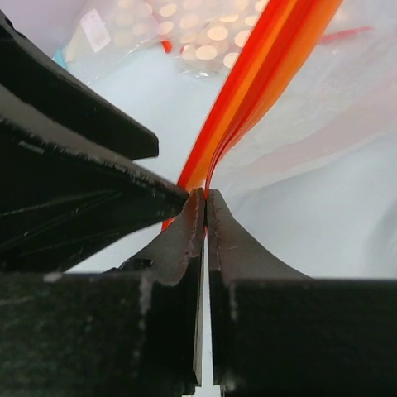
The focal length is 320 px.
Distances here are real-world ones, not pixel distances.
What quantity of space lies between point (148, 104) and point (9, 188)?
483mm

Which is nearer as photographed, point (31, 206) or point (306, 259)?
point (31, 206)

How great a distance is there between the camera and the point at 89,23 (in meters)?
0.620

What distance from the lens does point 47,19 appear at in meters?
0.565

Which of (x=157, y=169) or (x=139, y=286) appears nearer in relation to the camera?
(x=139, y=286)

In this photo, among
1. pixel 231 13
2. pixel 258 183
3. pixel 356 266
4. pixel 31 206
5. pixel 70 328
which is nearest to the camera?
pixel 70 328

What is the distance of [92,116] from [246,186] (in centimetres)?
27.0

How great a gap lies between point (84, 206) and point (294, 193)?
0.321m

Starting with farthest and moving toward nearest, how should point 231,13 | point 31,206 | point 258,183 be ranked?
point 231,13, point 258,183, point 31,206

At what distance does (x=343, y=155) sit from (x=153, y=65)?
388 mm

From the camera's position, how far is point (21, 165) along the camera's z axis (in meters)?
0.090

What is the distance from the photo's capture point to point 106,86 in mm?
607

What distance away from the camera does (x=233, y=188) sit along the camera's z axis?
412 mm

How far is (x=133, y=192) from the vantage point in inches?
4.54

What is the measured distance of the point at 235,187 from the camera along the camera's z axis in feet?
1.354

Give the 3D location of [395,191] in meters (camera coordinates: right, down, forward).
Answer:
(0.225, -0.008, 0.362)

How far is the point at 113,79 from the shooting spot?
24.31 inches

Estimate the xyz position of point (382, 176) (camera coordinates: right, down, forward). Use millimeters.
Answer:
(218, -26, 378)

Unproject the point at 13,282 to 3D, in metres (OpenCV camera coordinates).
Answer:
(-0.021, 0.010, 0.038)

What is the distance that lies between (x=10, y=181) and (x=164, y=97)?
19.15 inches

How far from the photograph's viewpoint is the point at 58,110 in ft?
0.529

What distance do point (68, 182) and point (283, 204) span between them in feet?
1.043

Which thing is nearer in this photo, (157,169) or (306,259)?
(306,259)
